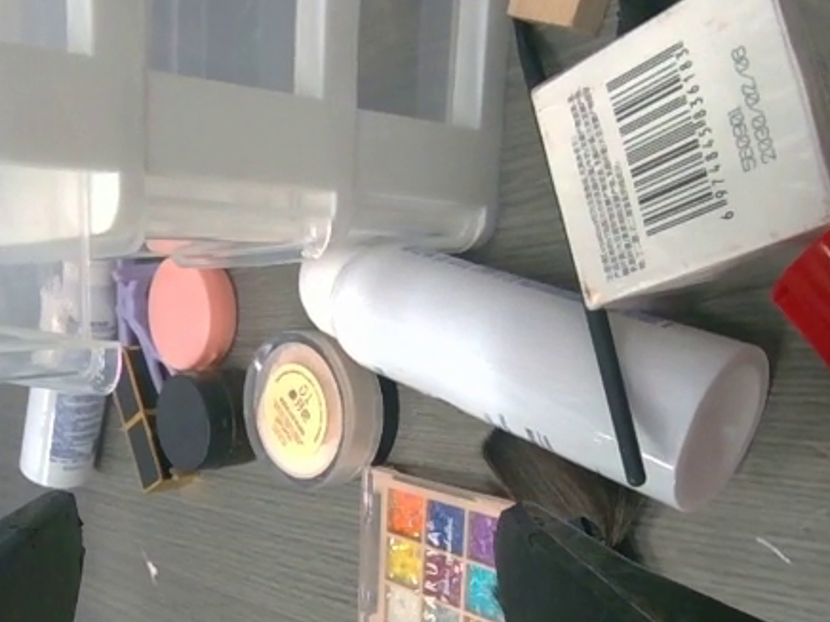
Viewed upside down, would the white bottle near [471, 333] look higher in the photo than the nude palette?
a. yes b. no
b. no
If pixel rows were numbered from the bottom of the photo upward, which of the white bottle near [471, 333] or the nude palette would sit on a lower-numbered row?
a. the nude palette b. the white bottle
a. the nude palette
